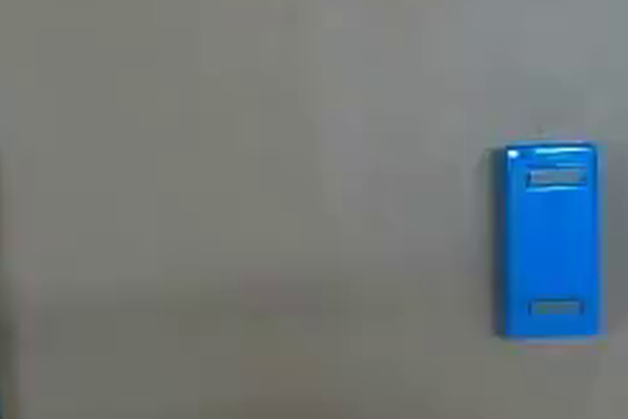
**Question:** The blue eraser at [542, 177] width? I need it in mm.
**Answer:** Somewhere near 54 mm.

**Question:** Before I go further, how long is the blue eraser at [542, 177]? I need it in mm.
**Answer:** It comes to about 106 mm.

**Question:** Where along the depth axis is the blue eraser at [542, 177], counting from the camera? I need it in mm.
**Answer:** That's 546 mm.

